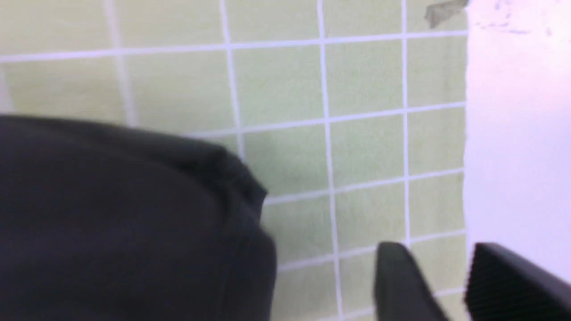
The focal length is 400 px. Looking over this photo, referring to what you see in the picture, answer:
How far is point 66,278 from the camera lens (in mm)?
184

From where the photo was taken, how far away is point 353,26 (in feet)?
0.736

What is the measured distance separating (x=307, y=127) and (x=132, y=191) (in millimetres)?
98

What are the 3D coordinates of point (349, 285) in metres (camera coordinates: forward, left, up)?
(0.260, -0.036, -0.075)

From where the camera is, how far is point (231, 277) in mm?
216

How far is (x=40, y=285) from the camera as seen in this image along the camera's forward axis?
0.589ft

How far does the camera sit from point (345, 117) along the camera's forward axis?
9.22 inches

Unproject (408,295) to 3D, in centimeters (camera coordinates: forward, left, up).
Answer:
(8.5, -2.4, -2.7)

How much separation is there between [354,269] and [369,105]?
0.104m

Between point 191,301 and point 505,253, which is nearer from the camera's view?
point 505,253

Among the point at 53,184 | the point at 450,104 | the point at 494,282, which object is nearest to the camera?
the point at 494,282

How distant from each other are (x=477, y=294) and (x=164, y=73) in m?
0.168

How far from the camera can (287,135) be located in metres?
0.227

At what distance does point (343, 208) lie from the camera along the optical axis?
0.247m

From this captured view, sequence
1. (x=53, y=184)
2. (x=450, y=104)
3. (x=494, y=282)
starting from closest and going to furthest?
(x=494, y=282), (x=53, y=184), (x=450, y=104)

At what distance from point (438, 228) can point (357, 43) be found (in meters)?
0.133

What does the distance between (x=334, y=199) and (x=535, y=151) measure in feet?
0.494

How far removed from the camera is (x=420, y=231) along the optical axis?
0.267m

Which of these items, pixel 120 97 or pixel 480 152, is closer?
pixel 120 97

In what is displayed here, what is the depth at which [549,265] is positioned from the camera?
0.310 metres

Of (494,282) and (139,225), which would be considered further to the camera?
(139,225)

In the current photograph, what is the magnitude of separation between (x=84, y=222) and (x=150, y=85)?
7.2 cm

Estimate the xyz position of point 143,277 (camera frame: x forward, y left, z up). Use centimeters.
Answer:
(19.6, 7.3, -5.3)
